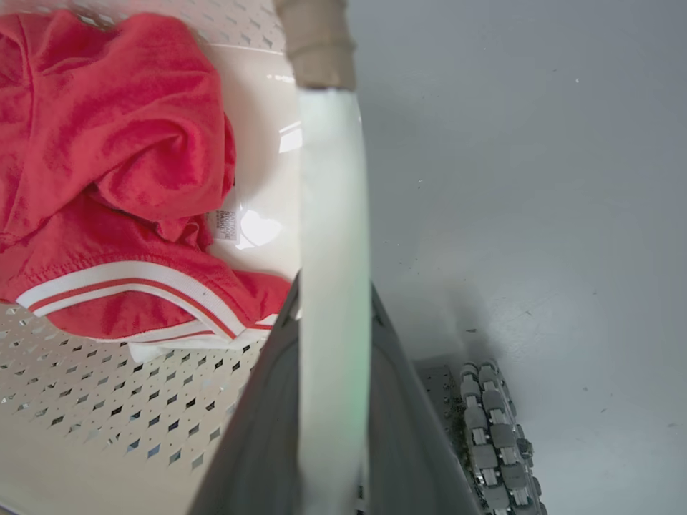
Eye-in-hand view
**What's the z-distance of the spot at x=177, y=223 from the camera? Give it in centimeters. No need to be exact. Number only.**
20

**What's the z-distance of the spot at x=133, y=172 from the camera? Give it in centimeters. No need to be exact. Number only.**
17

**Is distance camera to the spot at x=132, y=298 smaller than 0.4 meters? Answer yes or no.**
yes

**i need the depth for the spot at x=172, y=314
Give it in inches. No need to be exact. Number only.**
8

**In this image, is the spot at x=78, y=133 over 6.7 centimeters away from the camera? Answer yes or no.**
yes

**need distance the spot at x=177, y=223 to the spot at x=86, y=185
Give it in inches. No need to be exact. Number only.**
2

